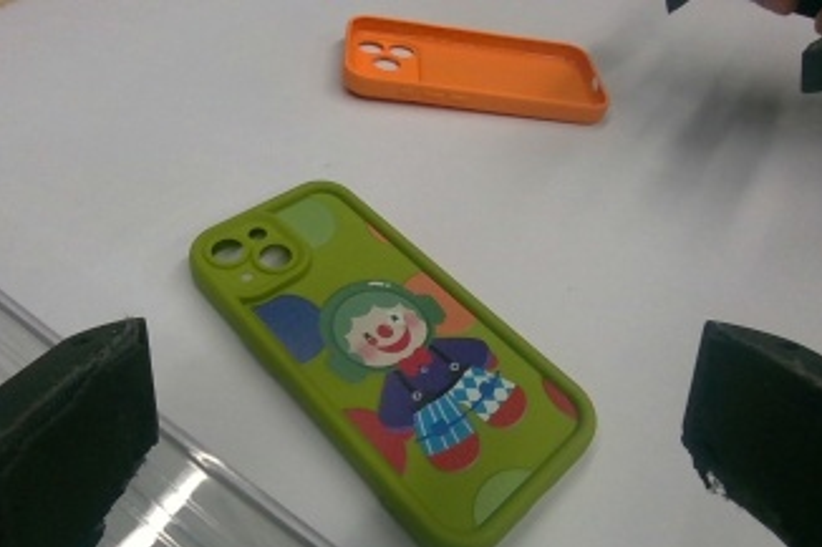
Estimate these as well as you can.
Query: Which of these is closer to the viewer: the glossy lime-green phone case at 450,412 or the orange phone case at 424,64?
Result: the glossy lime-green phone case
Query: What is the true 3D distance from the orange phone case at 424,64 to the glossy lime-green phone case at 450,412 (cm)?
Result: roughly 23.6 cm
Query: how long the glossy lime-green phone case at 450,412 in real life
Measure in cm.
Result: roughly 15.0 cm
